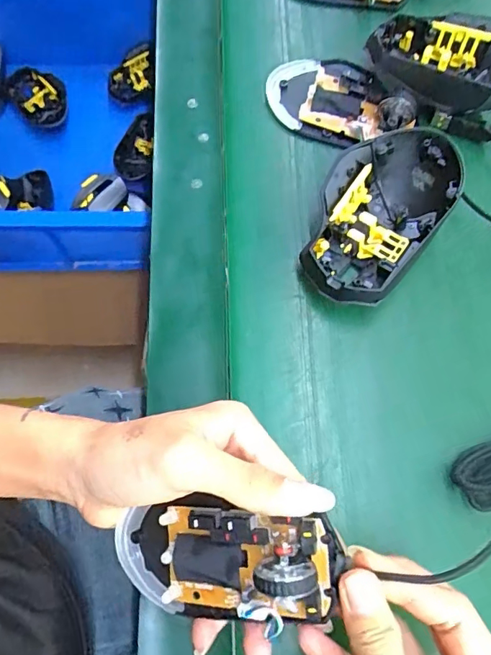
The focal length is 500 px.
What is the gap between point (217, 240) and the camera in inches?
13.41

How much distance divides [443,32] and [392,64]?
5.6cm

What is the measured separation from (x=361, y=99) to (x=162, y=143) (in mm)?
147

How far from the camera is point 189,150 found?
1.158ft

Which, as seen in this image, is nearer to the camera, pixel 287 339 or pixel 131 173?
pixel 287 339

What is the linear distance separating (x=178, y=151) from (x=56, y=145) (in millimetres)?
525

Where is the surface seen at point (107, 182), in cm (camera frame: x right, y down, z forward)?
(-18.6, -19.5, 67.0)

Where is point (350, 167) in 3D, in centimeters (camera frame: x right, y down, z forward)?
(6.6, -10.1, 31.3)

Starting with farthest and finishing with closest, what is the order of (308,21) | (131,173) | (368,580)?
1. (131,173)
2. (308,21)
3. (368,580)

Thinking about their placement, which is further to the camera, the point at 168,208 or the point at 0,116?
the point at 0,116

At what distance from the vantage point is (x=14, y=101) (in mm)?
757

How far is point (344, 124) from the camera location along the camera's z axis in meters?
0.35

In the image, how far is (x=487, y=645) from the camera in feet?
0.66

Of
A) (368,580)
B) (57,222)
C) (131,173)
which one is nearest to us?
(368,580)

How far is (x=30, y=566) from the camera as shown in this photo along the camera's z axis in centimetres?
30.5

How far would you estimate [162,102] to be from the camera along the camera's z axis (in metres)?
0.37

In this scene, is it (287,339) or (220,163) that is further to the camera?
(220,163)

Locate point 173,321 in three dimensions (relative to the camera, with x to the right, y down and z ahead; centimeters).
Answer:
(-4.6, -0.4, 31.8)

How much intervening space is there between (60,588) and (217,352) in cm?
17.3

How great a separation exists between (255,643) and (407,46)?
1.290 feet

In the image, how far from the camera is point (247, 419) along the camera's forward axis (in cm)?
24.8

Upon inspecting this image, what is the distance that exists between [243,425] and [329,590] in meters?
0.08

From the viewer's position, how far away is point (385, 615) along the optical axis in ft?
0.68
